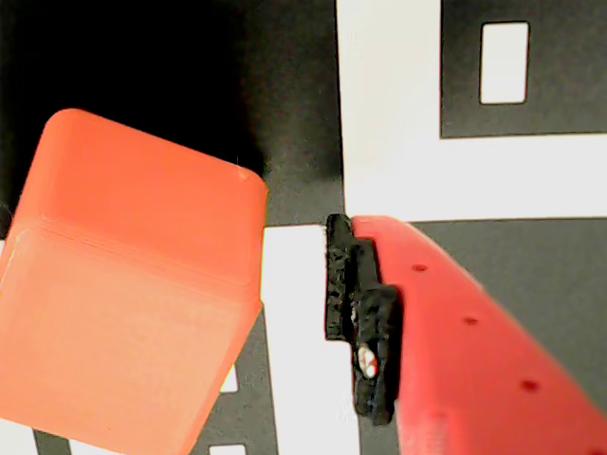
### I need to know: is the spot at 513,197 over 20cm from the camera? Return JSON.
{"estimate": false}

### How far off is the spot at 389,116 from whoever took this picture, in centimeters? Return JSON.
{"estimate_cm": 14.7}

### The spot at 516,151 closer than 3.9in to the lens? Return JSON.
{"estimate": false}

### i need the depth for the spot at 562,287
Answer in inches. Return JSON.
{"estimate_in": 6.5}

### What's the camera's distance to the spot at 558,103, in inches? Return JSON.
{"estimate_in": 5.7}

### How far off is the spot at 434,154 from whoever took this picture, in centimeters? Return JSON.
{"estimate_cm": 15.1}

